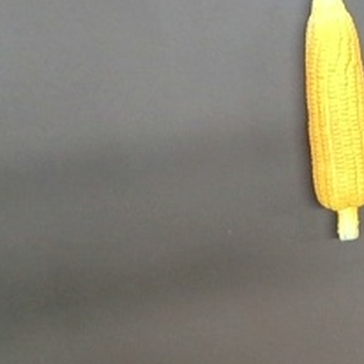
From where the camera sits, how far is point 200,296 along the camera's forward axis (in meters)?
0.61

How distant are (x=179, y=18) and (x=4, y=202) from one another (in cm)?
22.0

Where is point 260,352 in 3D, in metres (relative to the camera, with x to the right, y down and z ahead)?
(0.071, 0.154, 0.611)

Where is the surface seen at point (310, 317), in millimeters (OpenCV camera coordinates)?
(114, 120, 596)

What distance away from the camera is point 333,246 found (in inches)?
22.79

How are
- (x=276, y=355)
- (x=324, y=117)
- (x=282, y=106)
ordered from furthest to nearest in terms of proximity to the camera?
(x=276, y=355) → (x=282, y=106) → (x=324, y=117)

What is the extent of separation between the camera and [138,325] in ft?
2.06

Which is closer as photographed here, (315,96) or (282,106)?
(315,96)

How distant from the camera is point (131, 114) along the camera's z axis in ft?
1.93

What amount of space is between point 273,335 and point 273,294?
39 mm

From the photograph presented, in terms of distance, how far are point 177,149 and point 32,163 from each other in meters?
0.12

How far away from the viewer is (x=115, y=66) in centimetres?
58.3

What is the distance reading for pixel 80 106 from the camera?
59.6 cm

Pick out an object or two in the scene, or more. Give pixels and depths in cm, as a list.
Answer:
- corn [339, 105]: 51.6 cm

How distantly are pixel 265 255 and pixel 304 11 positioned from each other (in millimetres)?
208

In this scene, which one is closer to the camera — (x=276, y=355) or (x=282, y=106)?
(x=282, y=106)

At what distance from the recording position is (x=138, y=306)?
624 millimetres

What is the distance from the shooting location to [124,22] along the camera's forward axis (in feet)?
1.88
